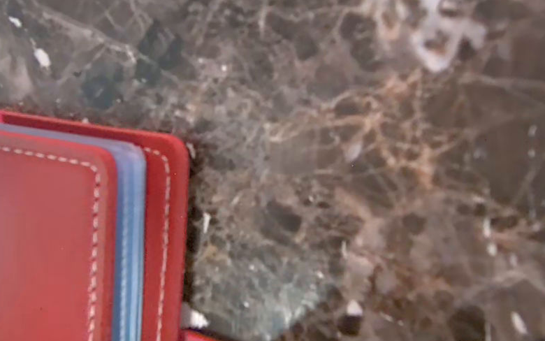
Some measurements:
distance camera to point [297, 131]: 4 in
point [226, 255] depth: 4 in
Euclidean distance point [362, 252] to point [297, 131]: 1 in
point [461, 73] vs point [217, 277] closest: point [461, 73]
line length point [70, 279] to point [299, 118]: 2 in
range point [461, 73] to point [226, 255]: 2 in
